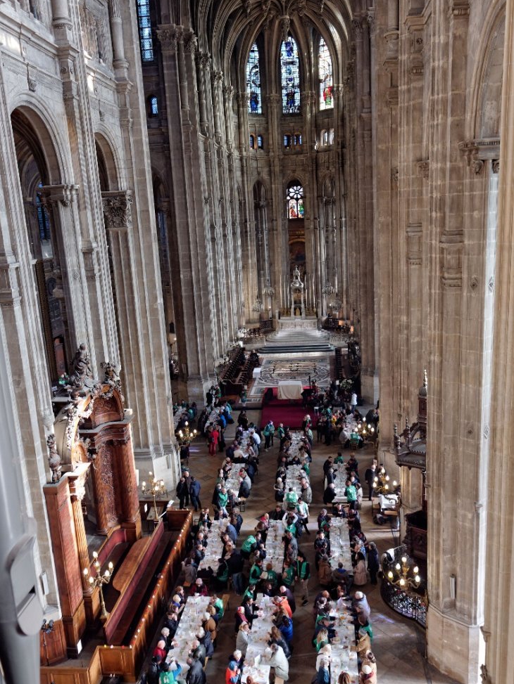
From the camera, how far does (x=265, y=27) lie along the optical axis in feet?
131

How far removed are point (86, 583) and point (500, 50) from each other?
1181 cm

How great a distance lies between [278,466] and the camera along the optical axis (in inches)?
772

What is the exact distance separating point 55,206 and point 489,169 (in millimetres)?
9617

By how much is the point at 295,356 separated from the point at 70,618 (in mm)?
24390

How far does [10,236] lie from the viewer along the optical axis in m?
10.5

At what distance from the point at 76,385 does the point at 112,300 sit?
387cm

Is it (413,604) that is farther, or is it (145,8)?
(145,8)

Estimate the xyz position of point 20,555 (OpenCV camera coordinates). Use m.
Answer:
(-1.25, 1.13, 3.14)

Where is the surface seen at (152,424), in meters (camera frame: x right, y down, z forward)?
(-3.27, 2.60, 18.51)

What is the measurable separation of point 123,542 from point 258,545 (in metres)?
3.51

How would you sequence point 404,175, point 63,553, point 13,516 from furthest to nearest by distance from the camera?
point 404,175
point 63,553
point 13,516

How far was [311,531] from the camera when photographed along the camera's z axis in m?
15.4

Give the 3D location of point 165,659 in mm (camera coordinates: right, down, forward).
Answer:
(-1603, 5556, 10373)

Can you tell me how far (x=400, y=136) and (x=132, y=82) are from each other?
8549mm

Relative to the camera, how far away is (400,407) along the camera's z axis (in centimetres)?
1607

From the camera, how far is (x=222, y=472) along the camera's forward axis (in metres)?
17.5

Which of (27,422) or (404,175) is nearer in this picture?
(27,422)

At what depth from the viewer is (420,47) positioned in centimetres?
1235

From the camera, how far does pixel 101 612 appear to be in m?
12.1

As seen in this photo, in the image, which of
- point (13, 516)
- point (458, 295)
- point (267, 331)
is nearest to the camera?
point (13, 516)

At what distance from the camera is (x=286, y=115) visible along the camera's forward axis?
4200 cm

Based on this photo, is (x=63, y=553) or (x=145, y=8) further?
(x=145, y=8)
